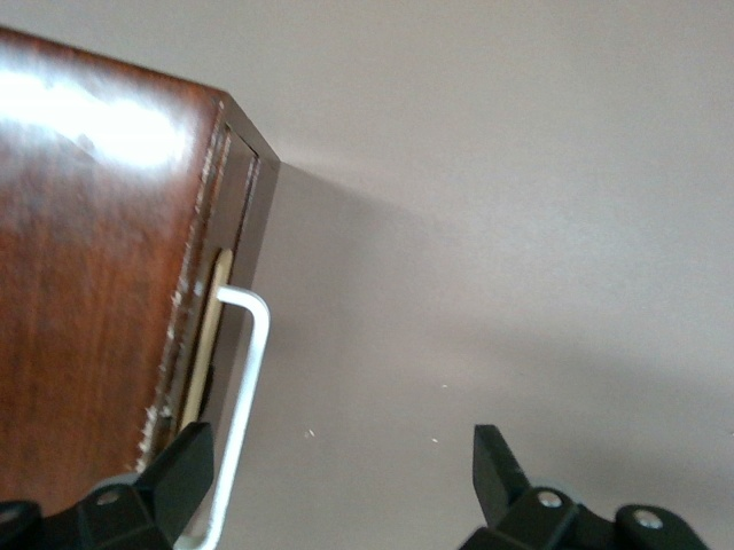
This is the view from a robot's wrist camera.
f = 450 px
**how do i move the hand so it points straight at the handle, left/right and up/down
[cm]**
Shift it 6.9 centimeters to the left and 4.6 centimeters up.

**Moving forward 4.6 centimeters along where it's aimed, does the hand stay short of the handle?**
Yes.

